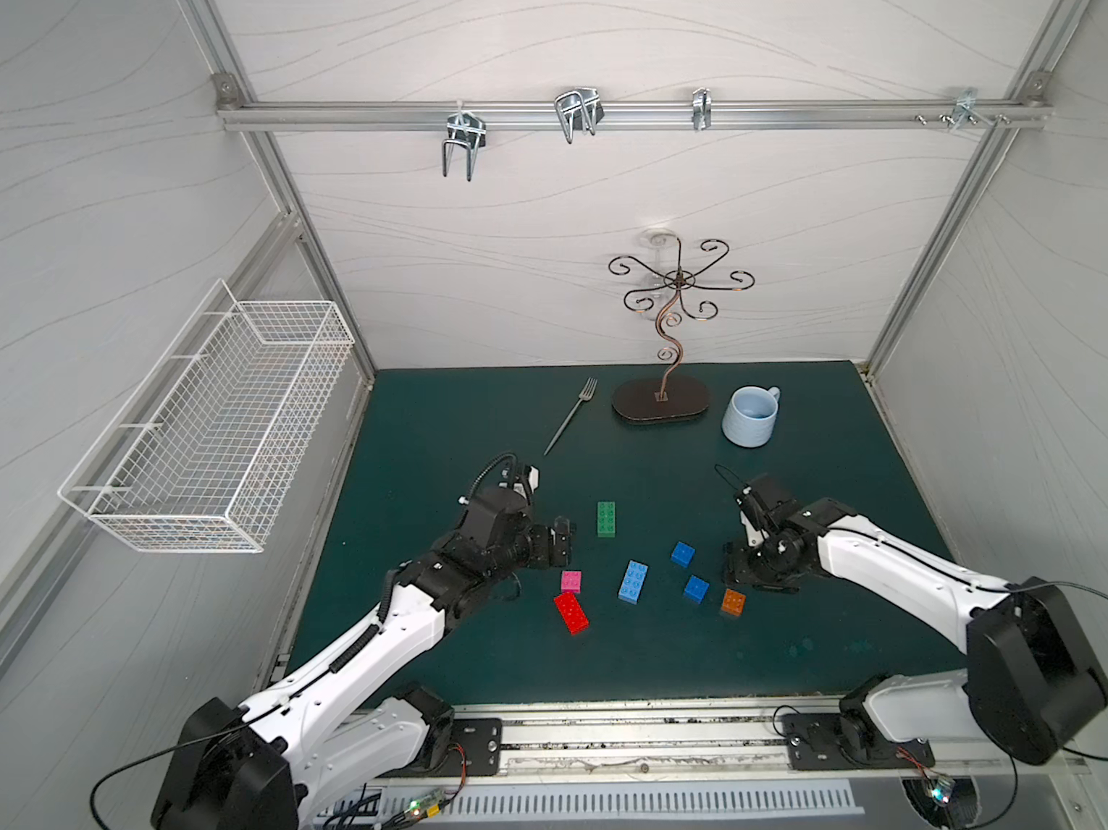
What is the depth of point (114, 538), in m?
0.581
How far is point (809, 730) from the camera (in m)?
0.763
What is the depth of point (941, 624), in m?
0.495
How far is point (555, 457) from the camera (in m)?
1.095
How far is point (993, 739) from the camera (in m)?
0.465
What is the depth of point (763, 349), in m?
1.210
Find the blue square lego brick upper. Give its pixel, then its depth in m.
(683, 553), 0.926 m
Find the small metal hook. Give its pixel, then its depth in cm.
(701, 116), 79.7 cm
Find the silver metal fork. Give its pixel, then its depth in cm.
(589, 389), 119.3 cm
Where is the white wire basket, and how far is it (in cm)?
(203, 457), 68.8 cm
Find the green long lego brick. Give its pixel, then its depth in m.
(605, 510), 0.984 m
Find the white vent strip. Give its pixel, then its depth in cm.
(311, 808), 46.9 cm
